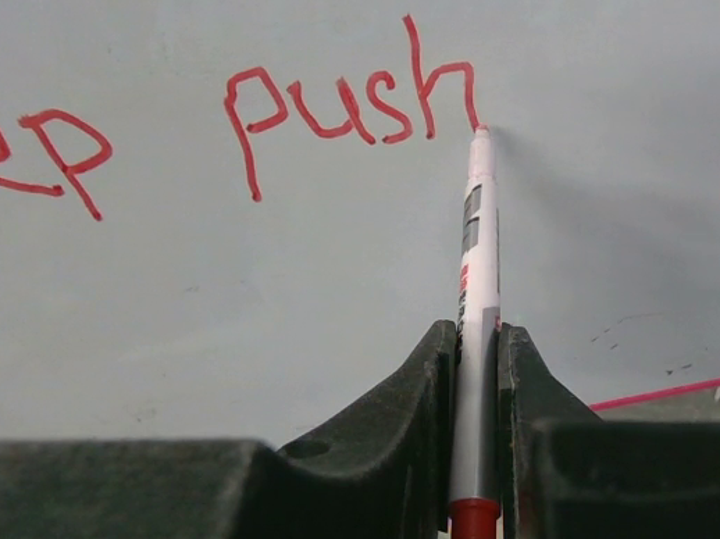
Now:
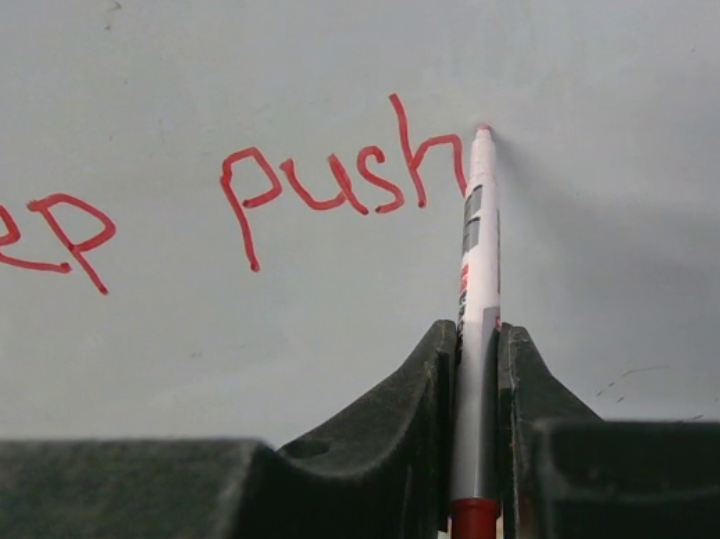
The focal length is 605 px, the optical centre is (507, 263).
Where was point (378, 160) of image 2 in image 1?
[388, 86]
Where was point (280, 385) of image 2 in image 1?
[276, 323]
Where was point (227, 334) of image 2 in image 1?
[224, 267]
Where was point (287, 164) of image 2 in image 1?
[294, 87]
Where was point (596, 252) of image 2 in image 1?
[600, 192]
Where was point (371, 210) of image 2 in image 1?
[378, 140]
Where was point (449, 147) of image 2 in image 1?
[461, 76]
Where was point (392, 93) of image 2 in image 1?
[406, 15]
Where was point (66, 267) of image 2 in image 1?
[58, 190]
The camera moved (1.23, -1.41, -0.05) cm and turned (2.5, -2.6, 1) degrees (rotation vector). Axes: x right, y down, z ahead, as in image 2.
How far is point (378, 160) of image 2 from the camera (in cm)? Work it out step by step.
In image 1: (388, 86)
Lens distortion: small
Corrected for the turn = (388, 86) rotated by (-2.5, 2.6, -1) degrees = (415, 117)
Parallax in y = 117 - 160 = -43 px
Pixels from centre = 117 - 263 = -146 px
Depth = (focal length × move down - pixels from centre × move ahead) / parallax = (605 × (-1.41) - (-146) × (-0.05)) / (-43) = (-853.05 - 7.3) / (-43) = -860.35 / (-43) = 20.0 cm
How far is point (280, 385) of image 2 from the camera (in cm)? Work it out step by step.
In image 1: (276, 323)
Lens distortion: small
Corrected for the turn = (276, 323) rotated by (-2.5, 2.6, -1) degrees = (307, 352)
Parallax in y = 352 - 385 = -33 px
Pixels from centre = 352 - 263 = 89 px
Depth = (focal length × move down - pixels from centre × move ahead) / parallax = (605 × (-1.41) - 89 × (-0.05)) / (-33) = (-853.05 - (-4.45)) / (-33) = -848.6 / (-33) = 25.7 cm
